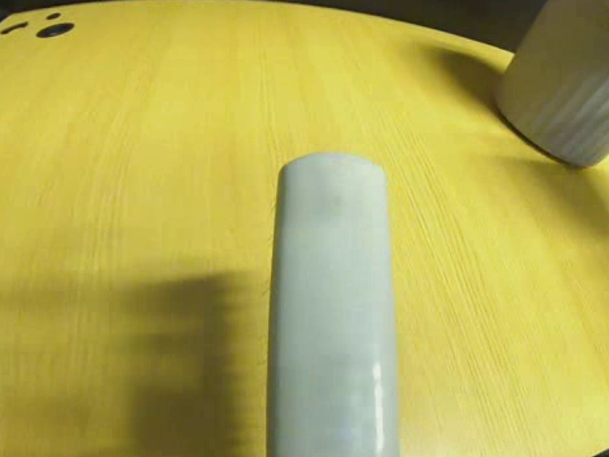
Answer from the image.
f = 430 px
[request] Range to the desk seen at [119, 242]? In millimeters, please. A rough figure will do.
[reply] around 249 millimeters
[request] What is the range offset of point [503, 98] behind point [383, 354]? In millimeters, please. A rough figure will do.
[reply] around 341 millimeters
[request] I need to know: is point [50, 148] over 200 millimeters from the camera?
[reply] yes
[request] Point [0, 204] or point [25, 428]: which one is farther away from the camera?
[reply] point [0, 204]
